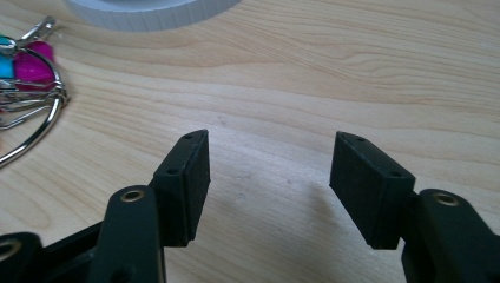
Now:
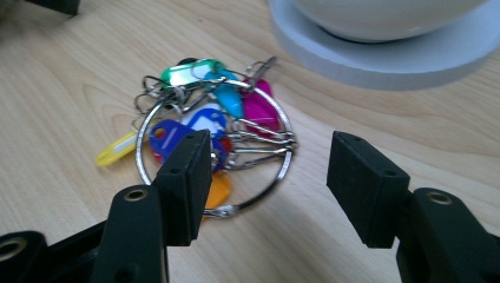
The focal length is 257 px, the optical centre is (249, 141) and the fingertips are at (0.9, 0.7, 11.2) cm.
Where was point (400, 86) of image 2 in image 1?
[173, 22]
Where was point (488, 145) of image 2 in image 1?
[241, 55]
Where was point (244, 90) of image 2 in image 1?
[11, 52]
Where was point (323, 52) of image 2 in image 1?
[95, 3]
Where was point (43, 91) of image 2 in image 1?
out of view
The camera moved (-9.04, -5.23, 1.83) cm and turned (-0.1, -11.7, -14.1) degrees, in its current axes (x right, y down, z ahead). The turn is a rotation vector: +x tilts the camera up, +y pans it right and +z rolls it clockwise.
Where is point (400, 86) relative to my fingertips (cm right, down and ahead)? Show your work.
Same point in image 1: (173, 22)
Lens distortion: small
Corrected for the turn = (173, 22) rotated by (0.1, 11.7, 14.1) degrees = (257, 16)
Disparity in x = 257 - 400 = -143 px
Pixels from centre = 257 - 249 = 8 px
Depth = (focal length * move right - pixels from centre * move ahead) / disparity = (257 * (-9.04) - 8 * 1.83) / (-143) = (-2323.28 - 14.64) / (-143) = -2337.92 / (-143) = 16.3 cm
Right of the camera = (x - centre x) * depth / focal length = (400 - 249) * 16.3 / 257 = 9.6 cm
Down from the camera = (y - centre y) * depth / focal length = (86 - 141) * 16.3 / 257 = -3.5 cm
Offset = (right, down, depth) - fingertips = (9.6, -3.5, 16.3) - (0.9, 0.7, 11.2) = (8.7, -4.2, 5.1) cm
Between the fingers? no
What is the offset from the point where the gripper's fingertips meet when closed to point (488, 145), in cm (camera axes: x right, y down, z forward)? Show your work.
Same point in image 1: (241, 55)
Lens distortion: small
Corrected for the turn = (241, 55) rotated by (0.1, 11.7, 14.1) degrees = (315, 60)
Disparity in x = 315 - 488 = -173 px
Pixels from centre = 315 - 249 = 66 px
Depth = (focal length * move right - pixels from centre * move ahead) / disparity = (257 * (-9.04) - 66 * 1.83) / (-173) = (-2323.28 - 120.78) / (-173) = -2444.06 / (-173) = 14.1 cm
Right of the camera = (x - centre x) * depth / focal length = (488 - 249) * 14.1 / 257 = 13.1 cm
Down from the camera = (y - centre y) * depth / focal length = (145 - 141) * 14.1 / 257 = 0.2 cm
Offset = (right, down, depth) - fingertips = (13.1, 0.2, 14.1) - (0.9, 0.7, 11.2) = (12.2, -0.5, 2.9) cm
Between the fingers? no
